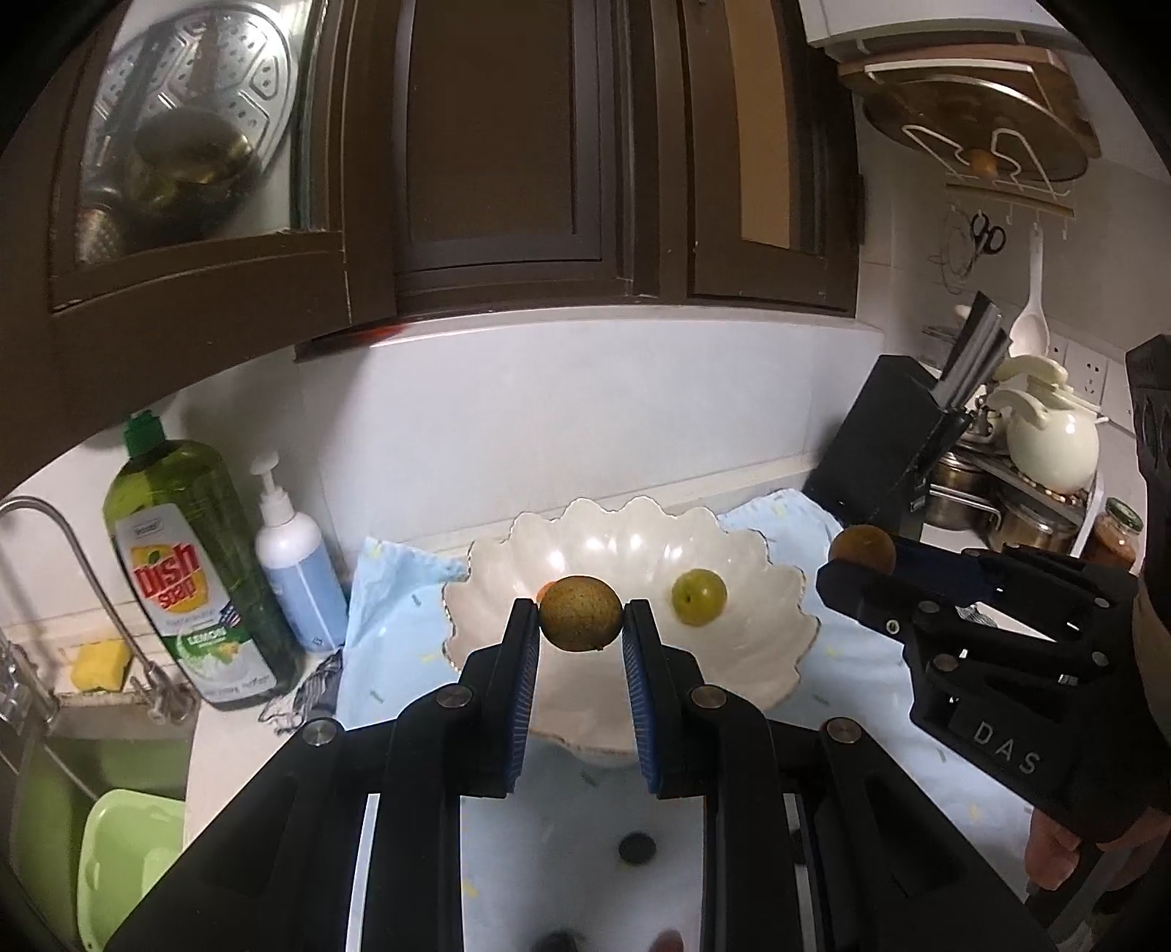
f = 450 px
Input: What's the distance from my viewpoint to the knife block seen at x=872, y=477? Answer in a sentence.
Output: The distance from the camera to the knife block seen at x=872, y=477 is 46.0 cm.
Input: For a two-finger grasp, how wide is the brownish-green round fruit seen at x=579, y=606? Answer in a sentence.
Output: For the brownish-green round fruit seen at x=579, y=606, the width is 2.2 cm.
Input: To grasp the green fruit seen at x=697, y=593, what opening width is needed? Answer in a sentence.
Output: The estimated width of the green fruit seen at x=697, y=593 is 4.7 cm.
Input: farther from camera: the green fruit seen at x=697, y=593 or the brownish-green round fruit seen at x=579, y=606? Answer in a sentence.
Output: In terms of distance to the camera, between the green fruit seen at x=697, y=593 and the brownish-green round fruit seen at x=579, y=606 the larger belongs to the green fruit.
